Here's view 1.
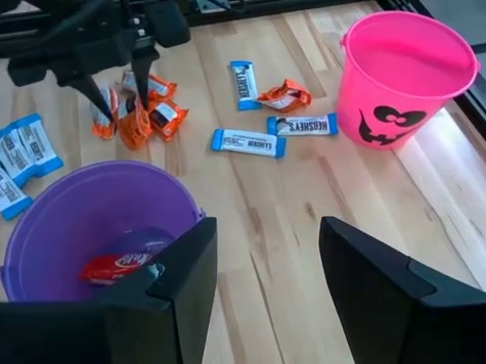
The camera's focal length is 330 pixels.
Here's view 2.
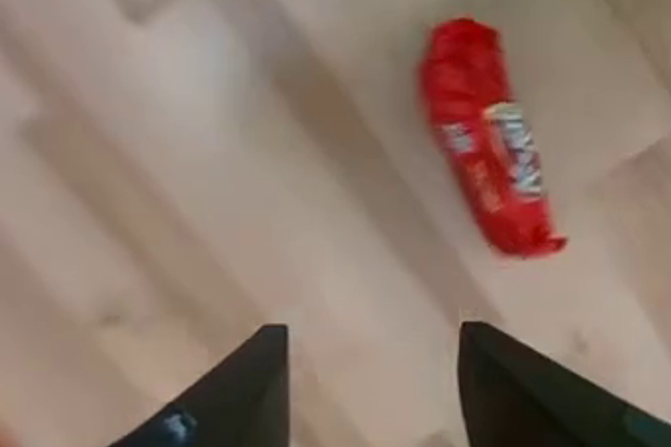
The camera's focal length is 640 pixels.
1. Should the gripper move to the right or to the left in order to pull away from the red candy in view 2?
left
